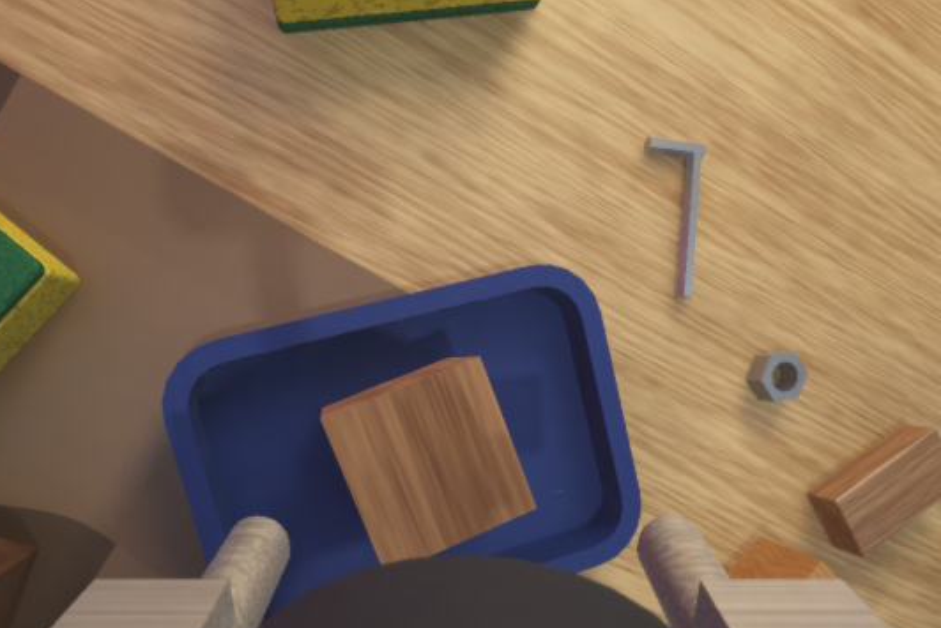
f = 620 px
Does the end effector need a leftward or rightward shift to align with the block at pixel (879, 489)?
Right

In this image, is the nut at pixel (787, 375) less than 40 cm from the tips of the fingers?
Yes

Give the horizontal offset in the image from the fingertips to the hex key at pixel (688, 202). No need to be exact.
9 cm to the right

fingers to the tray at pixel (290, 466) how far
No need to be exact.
11 cm

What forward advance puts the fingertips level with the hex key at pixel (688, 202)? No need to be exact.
14 cm

